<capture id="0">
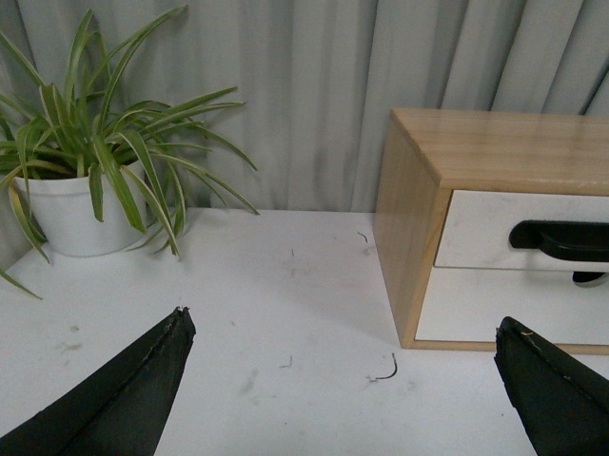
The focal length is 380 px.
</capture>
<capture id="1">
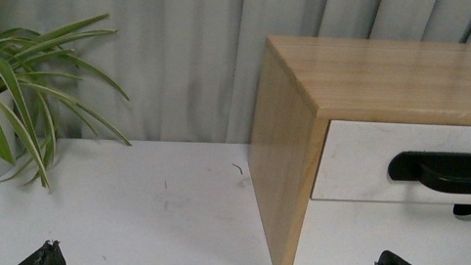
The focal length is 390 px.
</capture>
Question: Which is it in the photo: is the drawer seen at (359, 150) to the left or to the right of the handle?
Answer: left

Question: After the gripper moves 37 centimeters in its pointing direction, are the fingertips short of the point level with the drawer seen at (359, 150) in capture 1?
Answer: no

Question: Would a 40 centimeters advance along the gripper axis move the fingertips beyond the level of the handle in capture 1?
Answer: yes

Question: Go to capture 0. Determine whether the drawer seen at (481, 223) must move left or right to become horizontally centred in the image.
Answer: left

